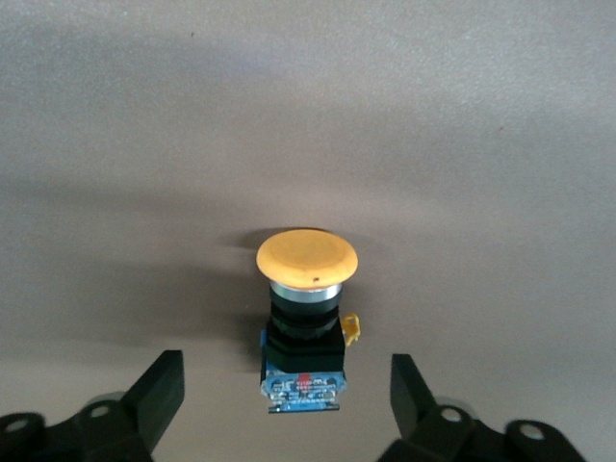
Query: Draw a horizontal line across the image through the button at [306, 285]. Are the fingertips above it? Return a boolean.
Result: false
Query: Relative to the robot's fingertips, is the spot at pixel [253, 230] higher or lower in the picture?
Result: higher
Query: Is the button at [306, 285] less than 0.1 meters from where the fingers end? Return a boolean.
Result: true
